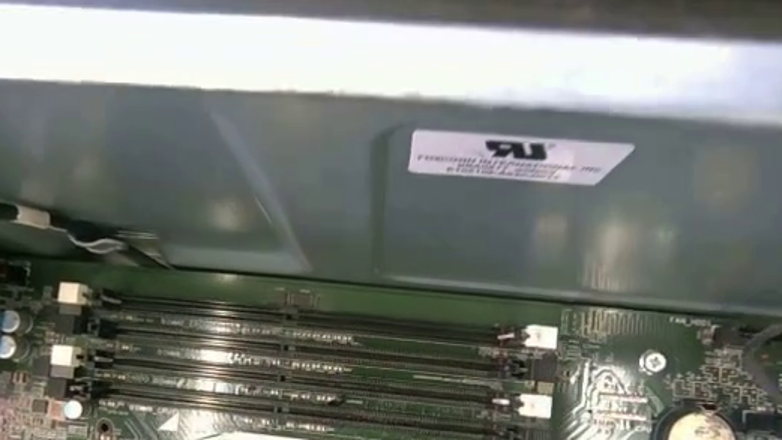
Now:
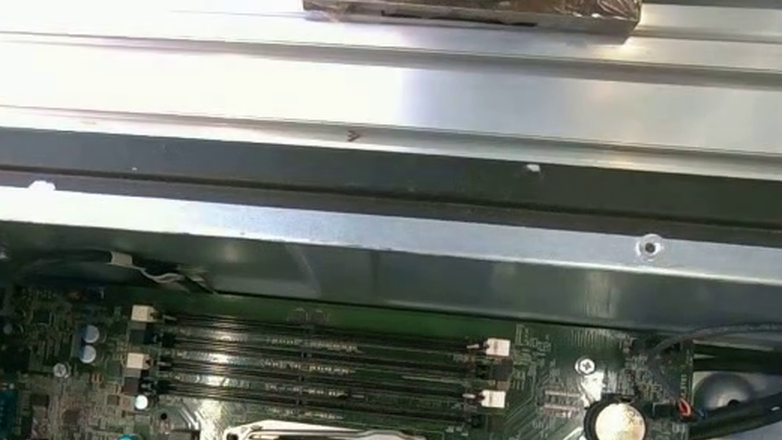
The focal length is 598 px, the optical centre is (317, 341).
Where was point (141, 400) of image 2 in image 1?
[74, 406]
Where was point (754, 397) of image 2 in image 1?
out of view
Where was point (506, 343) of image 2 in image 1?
[552, 331]
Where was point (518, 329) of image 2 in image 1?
[564, 314]
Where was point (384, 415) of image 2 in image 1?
[390, 426]
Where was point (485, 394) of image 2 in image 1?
[524, 399]
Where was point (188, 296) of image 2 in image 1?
[136, 273]
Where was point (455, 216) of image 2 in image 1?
[558, 26]
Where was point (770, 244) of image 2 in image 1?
out of view
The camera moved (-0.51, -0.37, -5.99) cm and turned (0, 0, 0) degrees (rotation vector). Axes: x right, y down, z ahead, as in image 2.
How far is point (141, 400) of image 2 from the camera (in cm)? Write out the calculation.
In image 1: (74, 406)
Lens distortion: small
With the camera's turn undone = (74, 406) rotated by (0, 0, 0) degrees = (74, 406)
Parallax in x = 74 - 141 = -67 px
Pixels from centre = 74 - 317 = -243 px
Depth = (focal length × move right - pixels from centre × move ahead) / parallax = (598 × (-0.51) - (-243) × (-5.99)) / (-67) = (-304.98 - 1455.57) / (-67) = -1760.55 / (-67) = 26.3 cm
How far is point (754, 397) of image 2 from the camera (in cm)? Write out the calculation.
In image 1: out of view, so can't triangulate
Depth by eye ≈ 25.5 cm
